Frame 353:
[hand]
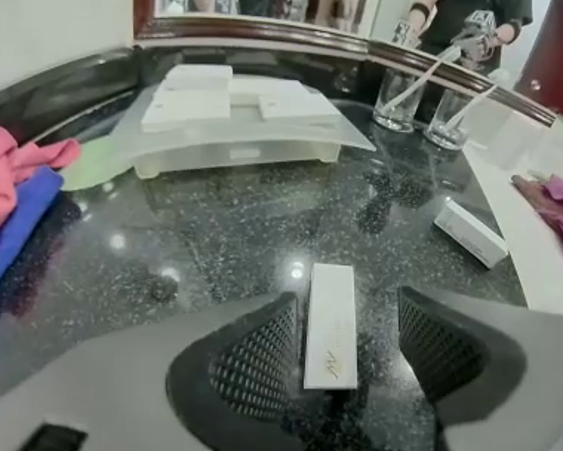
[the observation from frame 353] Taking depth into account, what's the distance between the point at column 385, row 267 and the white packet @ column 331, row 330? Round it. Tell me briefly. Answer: About 7 cm.
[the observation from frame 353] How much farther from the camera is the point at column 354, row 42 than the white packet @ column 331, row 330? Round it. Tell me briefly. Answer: By about 18 cm.
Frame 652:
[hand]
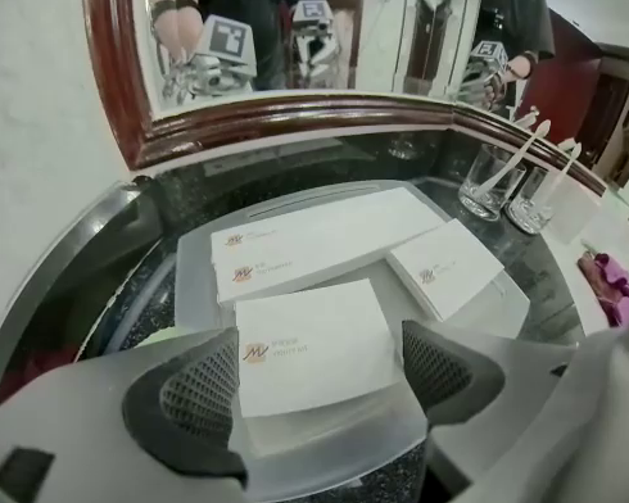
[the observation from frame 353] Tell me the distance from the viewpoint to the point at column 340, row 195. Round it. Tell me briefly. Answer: Approximately 21 cm.
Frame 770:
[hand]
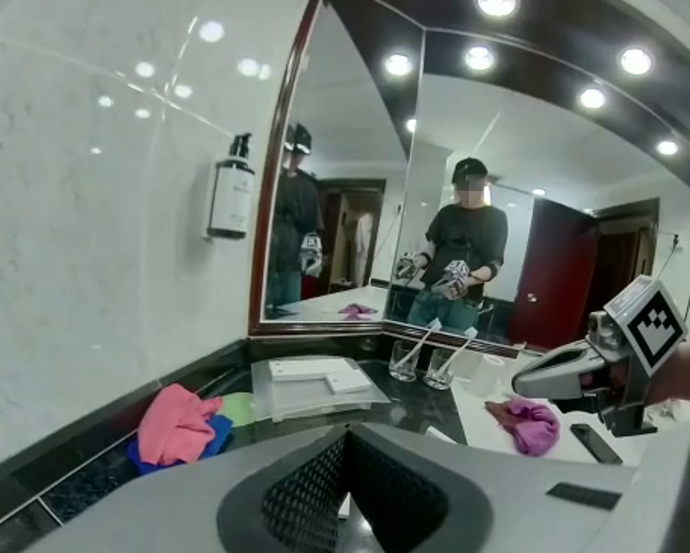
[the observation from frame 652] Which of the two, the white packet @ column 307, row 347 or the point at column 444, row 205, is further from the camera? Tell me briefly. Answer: The point at column 444, row 205, by depth.
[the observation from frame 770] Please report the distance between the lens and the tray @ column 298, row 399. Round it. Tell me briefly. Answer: Roughly 39 cm.
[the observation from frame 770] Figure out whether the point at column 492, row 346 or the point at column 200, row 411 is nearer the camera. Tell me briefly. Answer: the point at column 200, row 411
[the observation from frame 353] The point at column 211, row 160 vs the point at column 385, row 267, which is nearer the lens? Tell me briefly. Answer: It looks like the point at column 385, row 267 is nearer.
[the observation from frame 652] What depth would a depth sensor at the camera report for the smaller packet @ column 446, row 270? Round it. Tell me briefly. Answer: 13 cm.
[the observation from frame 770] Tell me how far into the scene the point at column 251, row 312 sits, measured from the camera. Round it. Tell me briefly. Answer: That's 49 cm.
